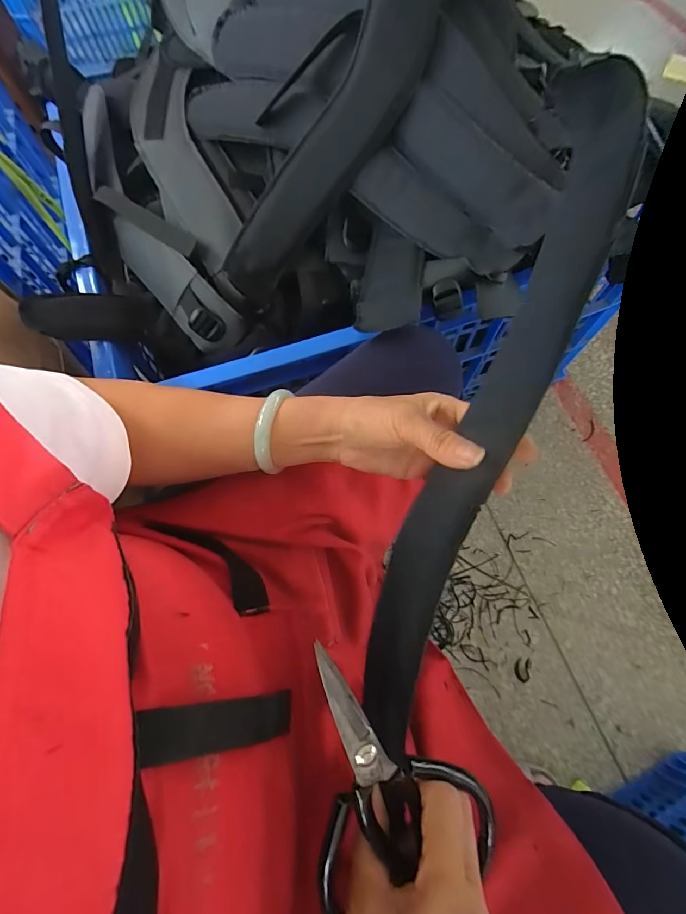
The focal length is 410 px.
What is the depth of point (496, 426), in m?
0.222
